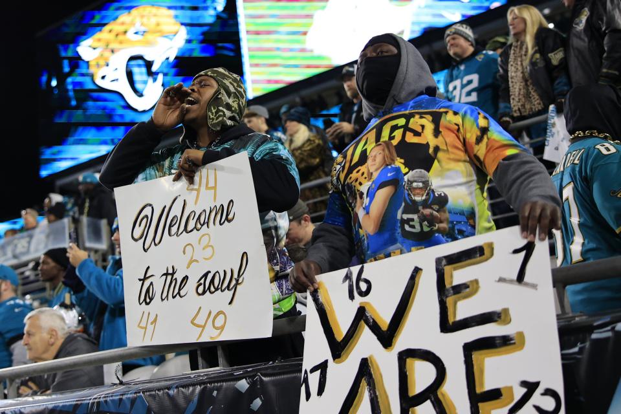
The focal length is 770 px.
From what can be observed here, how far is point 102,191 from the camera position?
8.91m

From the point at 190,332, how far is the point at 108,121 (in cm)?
1219

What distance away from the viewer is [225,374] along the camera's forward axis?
2.20 metres

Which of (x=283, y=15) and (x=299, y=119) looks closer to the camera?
(x=299, y=119)

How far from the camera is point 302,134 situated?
637cm

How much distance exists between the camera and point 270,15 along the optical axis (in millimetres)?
11531

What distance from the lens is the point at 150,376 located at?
448 cm

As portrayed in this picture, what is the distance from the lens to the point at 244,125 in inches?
107

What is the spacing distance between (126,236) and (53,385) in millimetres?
1565

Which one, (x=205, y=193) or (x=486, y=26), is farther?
(x=486, y=26)

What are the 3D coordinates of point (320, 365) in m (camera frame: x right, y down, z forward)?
(0.03, 0.40, 1.94)

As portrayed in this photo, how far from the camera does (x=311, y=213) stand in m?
6.68

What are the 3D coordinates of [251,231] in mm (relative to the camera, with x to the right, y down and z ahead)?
(-181, 75, 2371)

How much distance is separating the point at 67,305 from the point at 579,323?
503 cm

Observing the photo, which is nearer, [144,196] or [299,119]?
[144,196]

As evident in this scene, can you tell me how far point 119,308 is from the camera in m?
4.95

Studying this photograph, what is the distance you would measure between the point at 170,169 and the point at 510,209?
359 centimetres

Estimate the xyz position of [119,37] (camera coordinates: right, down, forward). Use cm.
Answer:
(-346, -306, 1391)

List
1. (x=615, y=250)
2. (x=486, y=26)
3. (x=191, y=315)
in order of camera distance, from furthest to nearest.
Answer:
(x=486, y=26) → (x=615, y=250) → (x=191, y=315)

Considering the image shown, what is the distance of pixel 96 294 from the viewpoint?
15.4 ft

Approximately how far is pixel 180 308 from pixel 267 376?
1.68 feet

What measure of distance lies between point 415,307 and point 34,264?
27.2 feet

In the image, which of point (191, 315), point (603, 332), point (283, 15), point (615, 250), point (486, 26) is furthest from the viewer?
point (283, 15)
